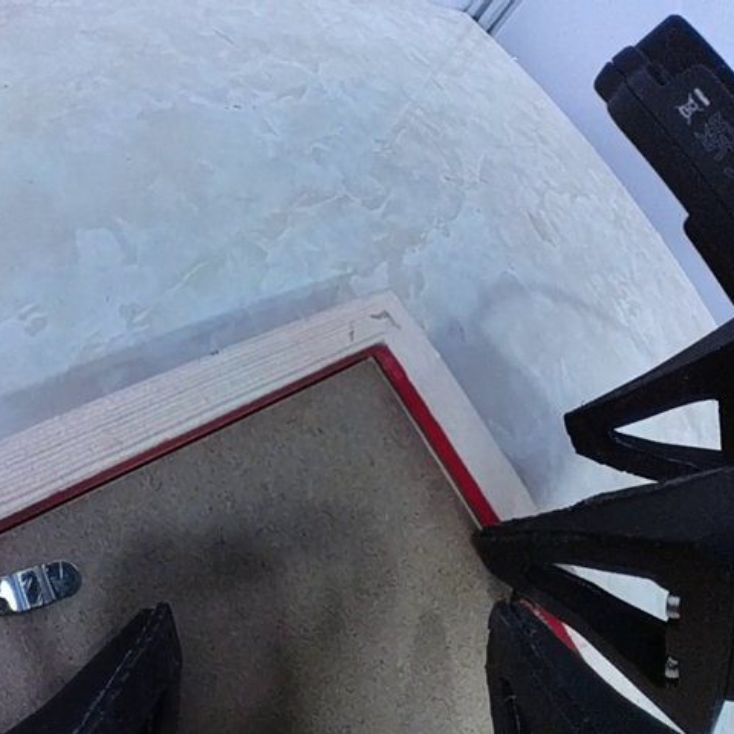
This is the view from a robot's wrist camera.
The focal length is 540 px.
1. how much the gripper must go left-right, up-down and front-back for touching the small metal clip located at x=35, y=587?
left 5.7 centimetres, up 1.0 centimetres, back 0.1 centimetres
